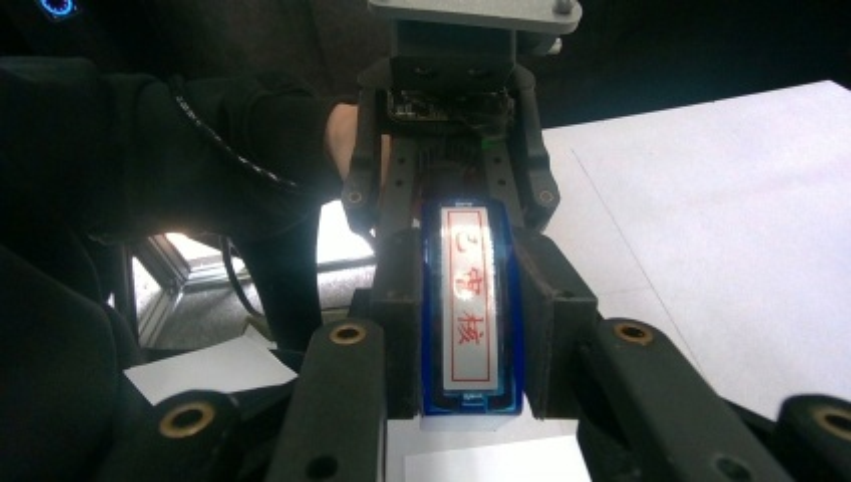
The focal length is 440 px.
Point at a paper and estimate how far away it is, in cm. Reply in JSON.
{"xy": [231, 366], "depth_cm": 32.6}
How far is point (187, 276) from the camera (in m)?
1.481
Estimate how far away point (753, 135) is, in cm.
42.7
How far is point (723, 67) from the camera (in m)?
1.061
